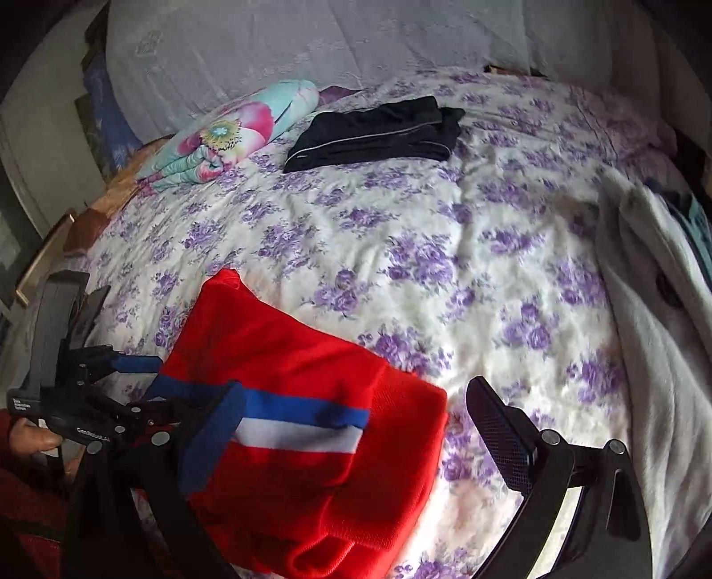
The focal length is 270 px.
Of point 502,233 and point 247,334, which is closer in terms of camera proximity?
point 247,334

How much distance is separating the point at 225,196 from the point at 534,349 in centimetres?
47.6

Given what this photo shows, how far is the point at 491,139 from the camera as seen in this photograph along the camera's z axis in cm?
37.5

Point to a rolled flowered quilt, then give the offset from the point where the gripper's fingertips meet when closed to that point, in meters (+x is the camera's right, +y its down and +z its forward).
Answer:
(227, 133), offset (-0.259, -0.369, 0.287)

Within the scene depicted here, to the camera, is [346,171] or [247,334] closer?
[247,334]

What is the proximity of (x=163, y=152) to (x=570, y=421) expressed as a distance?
86.4 centimetres

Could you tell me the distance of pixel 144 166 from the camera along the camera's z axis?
523 mm

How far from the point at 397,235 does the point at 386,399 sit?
0.171 m

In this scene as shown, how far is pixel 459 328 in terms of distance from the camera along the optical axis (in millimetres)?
191

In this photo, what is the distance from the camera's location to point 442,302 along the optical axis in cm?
20.6

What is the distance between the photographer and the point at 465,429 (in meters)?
0.147

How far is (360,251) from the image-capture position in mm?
252

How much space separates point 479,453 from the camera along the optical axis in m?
0.136

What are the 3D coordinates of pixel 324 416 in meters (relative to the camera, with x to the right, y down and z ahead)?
(-0.016, 0.054, 0.123)

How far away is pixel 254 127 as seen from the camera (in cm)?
46.0

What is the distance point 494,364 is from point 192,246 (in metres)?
0.387

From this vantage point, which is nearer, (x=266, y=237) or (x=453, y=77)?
(x=266, y=237)

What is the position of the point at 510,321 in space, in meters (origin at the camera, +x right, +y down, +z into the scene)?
(0.116, 0.014, 0.186)
